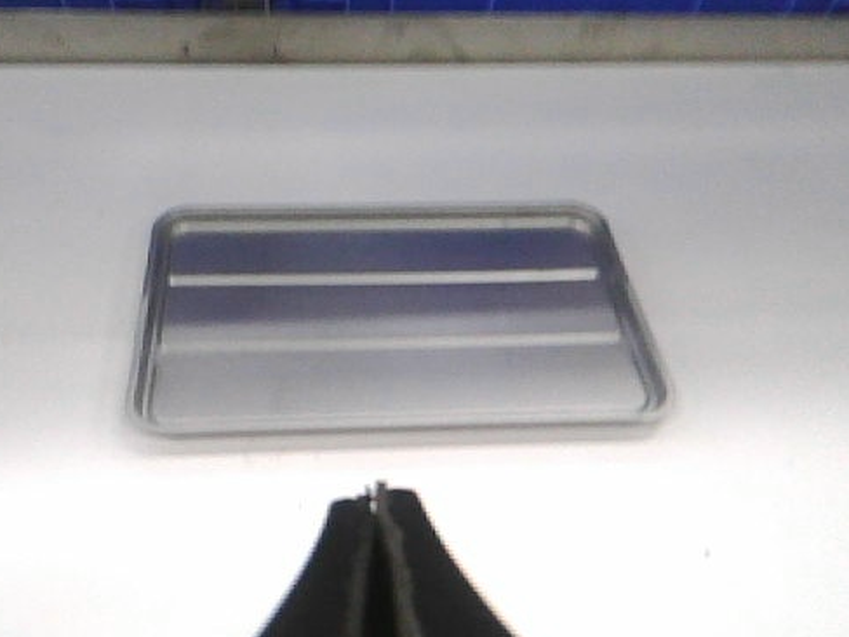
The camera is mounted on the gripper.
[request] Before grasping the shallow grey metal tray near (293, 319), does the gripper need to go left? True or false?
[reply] true
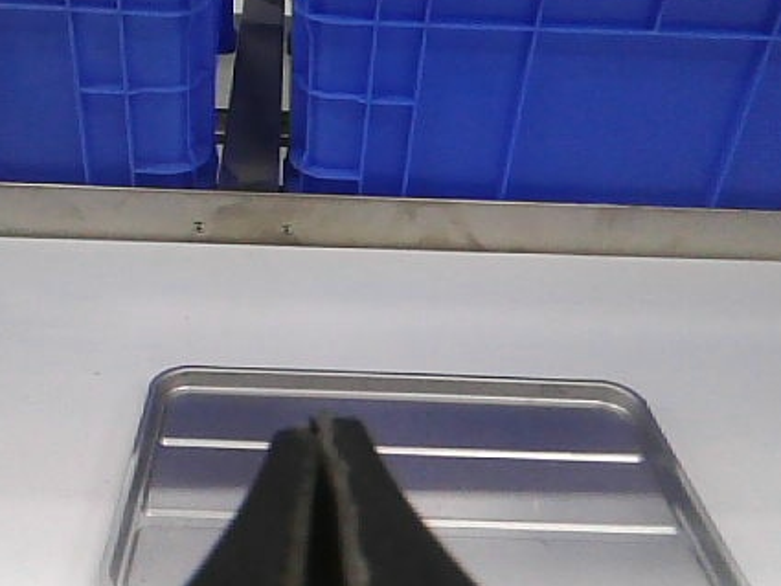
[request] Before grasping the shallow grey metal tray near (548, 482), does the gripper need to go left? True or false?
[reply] false
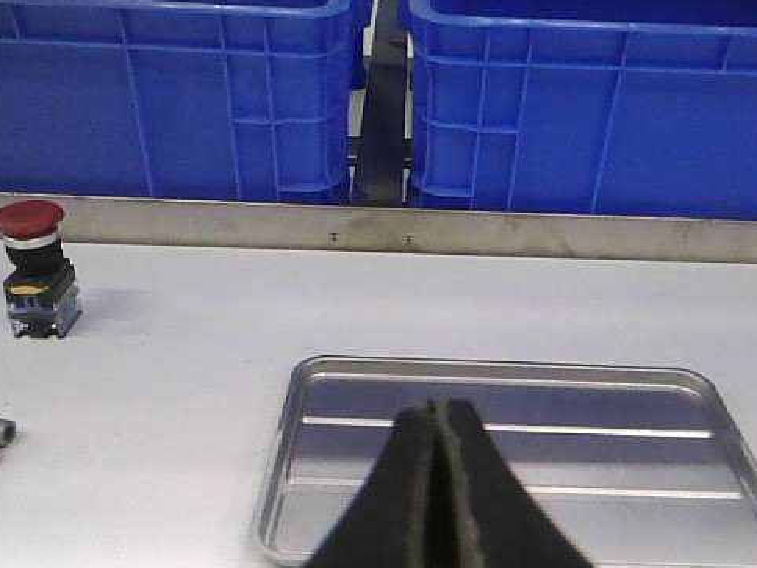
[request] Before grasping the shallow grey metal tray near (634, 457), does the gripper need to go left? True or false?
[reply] false
